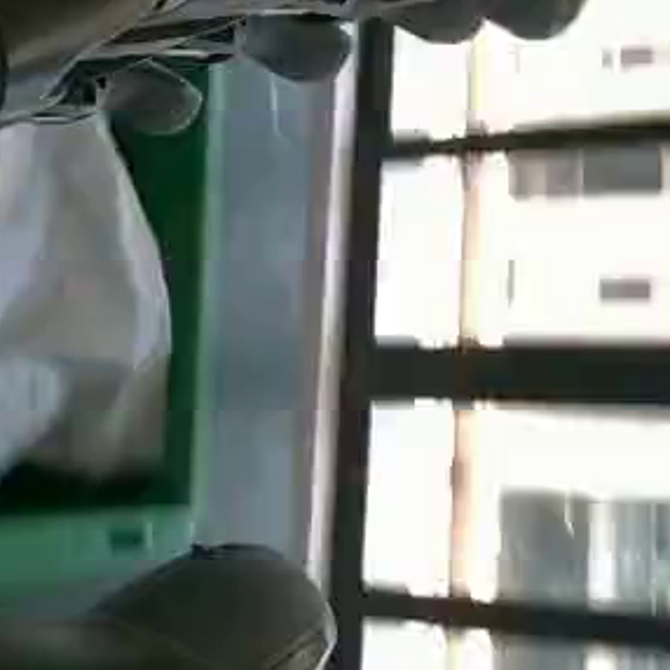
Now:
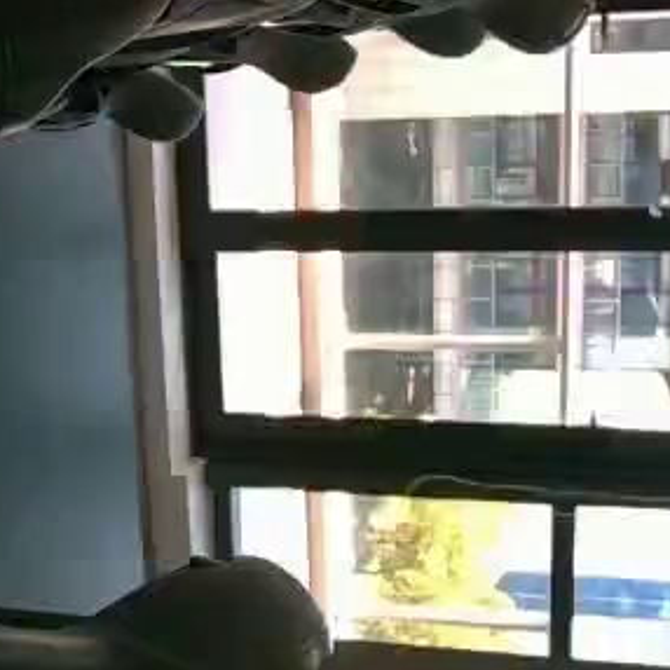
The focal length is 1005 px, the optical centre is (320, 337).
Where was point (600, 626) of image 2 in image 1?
out of view
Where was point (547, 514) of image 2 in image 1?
out of view
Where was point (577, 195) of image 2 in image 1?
out of view
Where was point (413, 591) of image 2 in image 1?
out of view
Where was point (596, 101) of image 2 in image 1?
out of view
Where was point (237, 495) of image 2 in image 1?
out of view
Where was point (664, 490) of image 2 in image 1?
out of view
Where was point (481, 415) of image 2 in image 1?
out of view
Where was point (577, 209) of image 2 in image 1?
out of view
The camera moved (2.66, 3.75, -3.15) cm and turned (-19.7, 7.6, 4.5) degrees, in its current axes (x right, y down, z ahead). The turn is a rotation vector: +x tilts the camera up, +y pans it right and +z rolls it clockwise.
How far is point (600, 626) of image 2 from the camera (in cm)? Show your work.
Same point in image 1: out of view, so can't triangulate
Depth ≈ 210.3 cm
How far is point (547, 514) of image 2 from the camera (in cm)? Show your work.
Same point in image 1: out of view, so can't triangulate
Depth ≈ 210.4 cm
